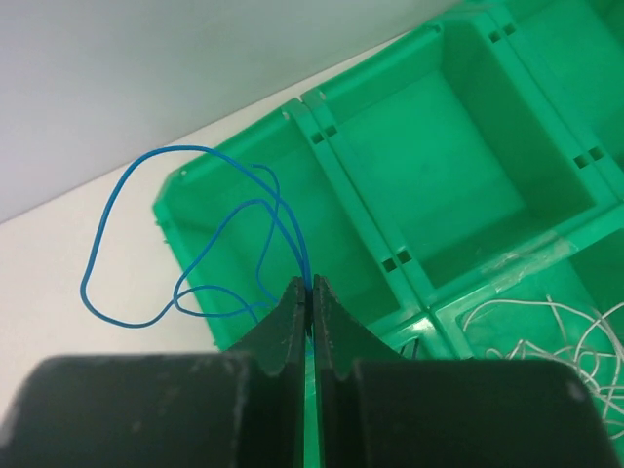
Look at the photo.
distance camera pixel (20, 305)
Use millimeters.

345

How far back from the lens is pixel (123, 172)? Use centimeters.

33.8

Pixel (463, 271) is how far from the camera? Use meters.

0.220

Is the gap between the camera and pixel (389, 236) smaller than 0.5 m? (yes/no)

Yes.

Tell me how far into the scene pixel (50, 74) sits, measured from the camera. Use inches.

8.6

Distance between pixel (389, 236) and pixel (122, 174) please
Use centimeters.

25.0

